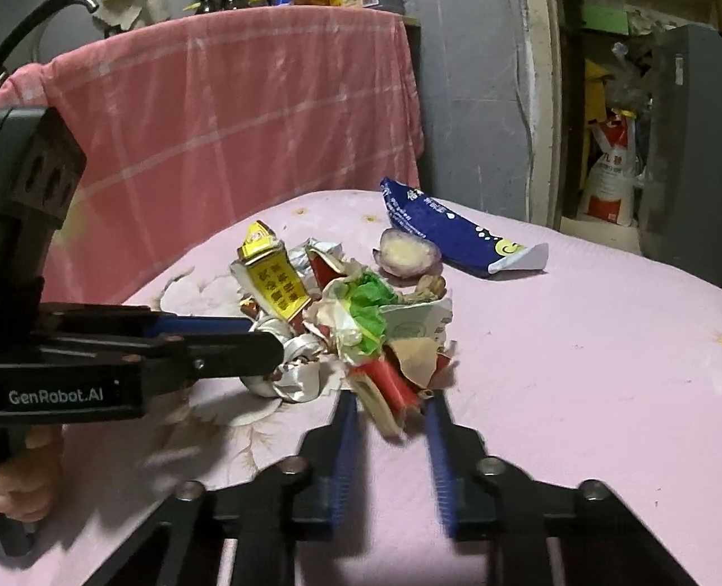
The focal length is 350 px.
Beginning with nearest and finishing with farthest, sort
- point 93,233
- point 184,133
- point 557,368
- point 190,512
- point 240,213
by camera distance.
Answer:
point 190,512 → point 557,368 → point 93,233 → point 184,133 → point 240,213

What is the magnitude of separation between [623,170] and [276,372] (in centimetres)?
155.1

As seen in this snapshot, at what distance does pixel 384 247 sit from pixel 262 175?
23.5 centimetres

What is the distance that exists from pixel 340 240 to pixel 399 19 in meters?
0.484

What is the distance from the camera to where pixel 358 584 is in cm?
7.6

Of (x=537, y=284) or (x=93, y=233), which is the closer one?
(x=537, y=284)

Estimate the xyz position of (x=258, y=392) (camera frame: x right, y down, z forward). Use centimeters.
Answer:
(-4.5, 4.3, 14.2)

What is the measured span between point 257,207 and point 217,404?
302mm

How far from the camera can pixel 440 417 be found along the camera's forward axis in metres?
0.099

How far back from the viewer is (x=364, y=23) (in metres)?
0.408

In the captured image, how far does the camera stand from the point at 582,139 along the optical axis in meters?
1.106

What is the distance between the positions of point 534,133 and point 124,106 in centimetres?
62.3

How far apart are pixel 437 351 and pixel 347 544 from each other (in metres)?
0.080

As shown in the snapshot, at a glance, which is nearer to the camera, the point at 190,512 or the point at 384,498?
the point at 190,512

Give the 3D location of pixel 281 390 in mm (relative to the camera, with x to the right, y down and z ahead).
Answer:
(-34, 41, 141)

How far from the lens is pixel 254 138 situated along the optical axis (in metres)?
0.356

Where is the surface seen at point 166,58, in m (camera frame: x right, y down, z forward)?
(-0.193, -0.230, 0.237)

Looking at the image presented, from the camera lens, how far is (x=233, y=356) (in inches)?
5.11

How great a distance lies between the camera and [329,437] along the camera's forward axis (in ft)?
0.304

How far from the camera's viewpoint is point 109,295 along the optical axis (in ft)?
0.890

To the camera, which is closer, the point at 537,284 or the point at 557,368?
the point at 557,368

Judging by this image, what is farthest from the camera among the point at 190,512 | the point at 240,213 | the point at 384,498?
the point at 240,213

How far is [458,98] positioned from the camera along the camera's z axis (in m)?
0.571
